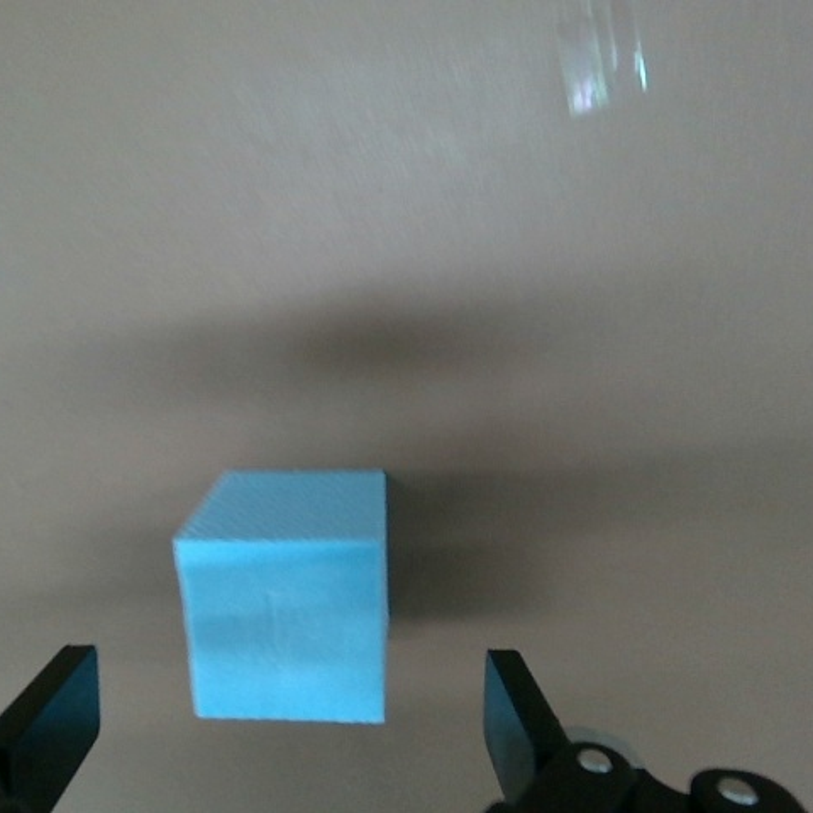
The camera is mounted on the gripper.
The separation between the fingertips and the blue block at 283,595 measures 1.0 in.
